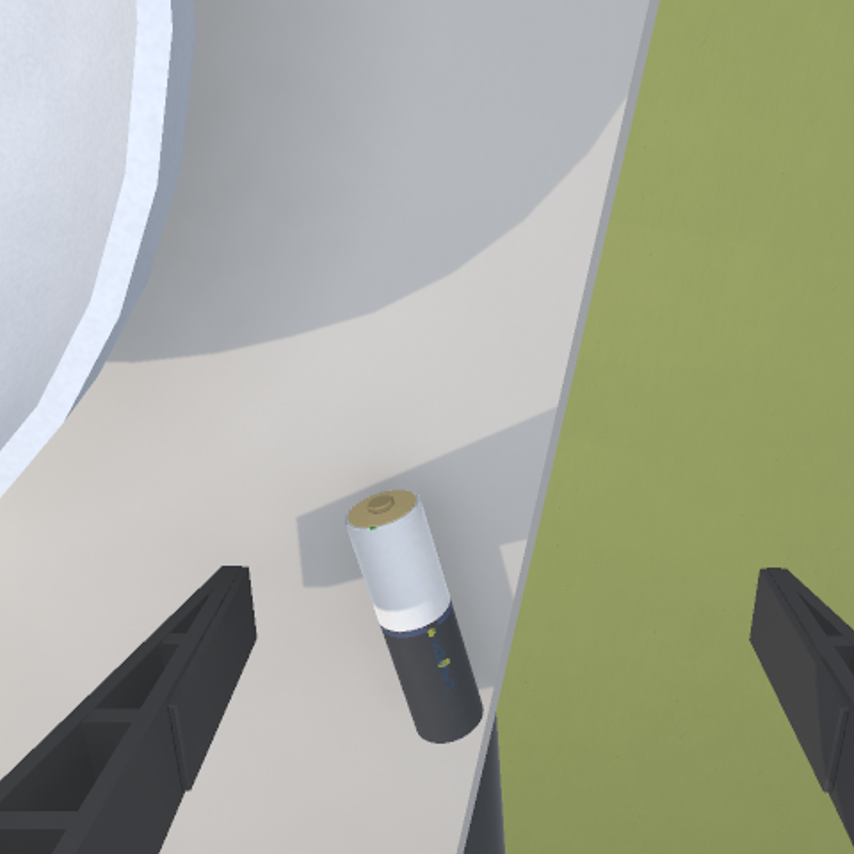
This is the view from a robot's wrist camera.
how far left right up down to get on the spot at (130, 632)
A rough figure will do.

8 cm left, 1 cm down.

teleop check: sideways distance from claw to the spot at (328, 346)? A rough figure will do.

3 cm left.

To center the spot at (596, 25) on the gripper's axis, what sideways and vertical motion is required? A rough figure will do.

1 cm right, 10 cm up.

